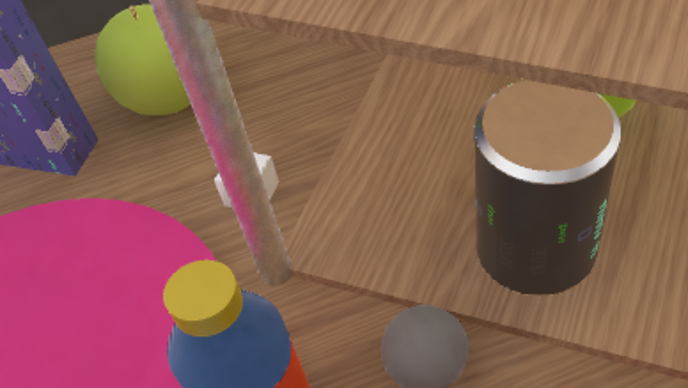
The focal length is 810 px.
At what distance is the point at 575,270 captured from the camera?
0.448 m

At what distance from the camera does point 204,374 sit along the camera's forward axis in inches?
13.90

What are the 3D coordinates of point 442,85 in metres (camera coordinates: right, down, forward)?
(0.073, -0.078, 0.592)

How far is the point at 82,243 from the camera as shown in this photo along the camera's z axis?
540mm

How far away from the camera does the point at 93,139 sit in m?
0.607

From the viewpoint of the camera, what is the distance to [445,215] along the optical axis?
1.691ft

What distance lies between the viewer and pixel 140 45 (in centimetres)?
56.8

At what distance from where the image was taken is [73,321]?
20.02 inches

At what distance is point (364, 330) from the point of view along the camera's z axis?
1.571 ft

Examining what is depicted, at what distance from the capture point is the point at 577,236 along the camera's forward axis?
422 millimetres
